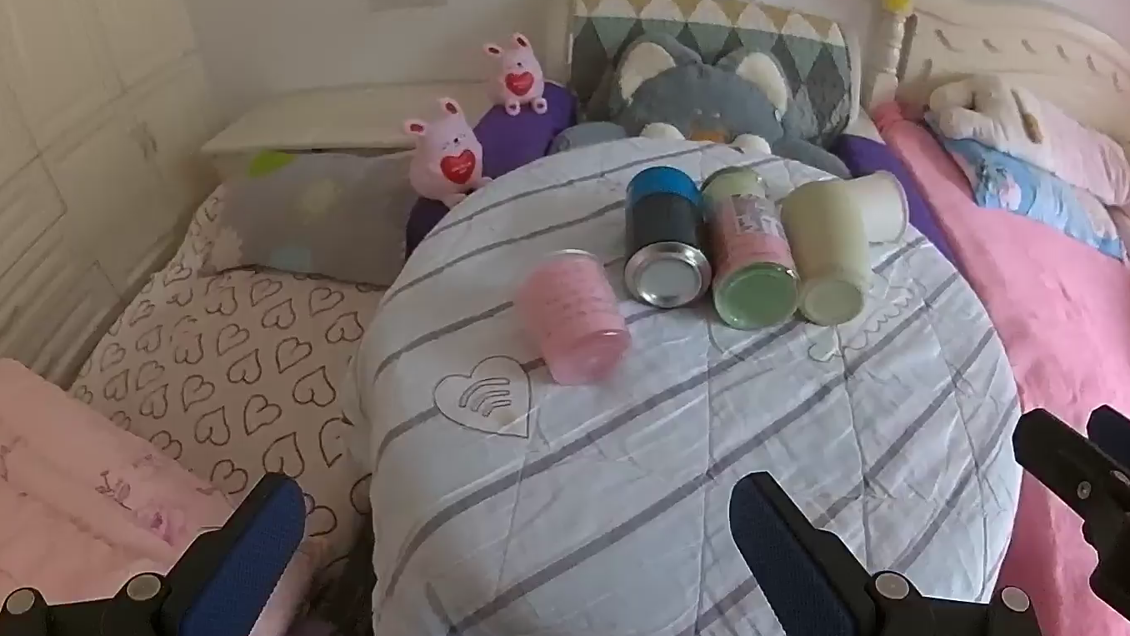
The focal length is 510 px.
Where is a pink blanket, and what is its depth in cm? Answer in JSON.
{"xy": [115, 501], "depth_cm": 52.2}
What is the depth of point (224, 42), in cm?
146.2
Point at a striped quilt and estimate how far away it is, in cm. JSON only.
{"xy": [555, 546], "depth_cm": 26.0}
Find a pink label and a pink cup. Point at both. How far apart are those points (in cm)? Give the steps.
Pink label: pixel (749, 233), depth ≈ 33.9 cm
Pink cup: pixel (564, 302), depth ≈ 31.6 cm
Offset in the image plane ≈ 14.8 cm
Depth offset = 33.9 − 31.6 = 2.3 cm
Distance = √(offset in the image plane² + depth offset²) = √(14.8² + 2.3²) = 15.0 cm
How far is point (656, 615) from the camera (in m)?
0.228
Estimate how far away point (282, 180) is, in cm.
113.4
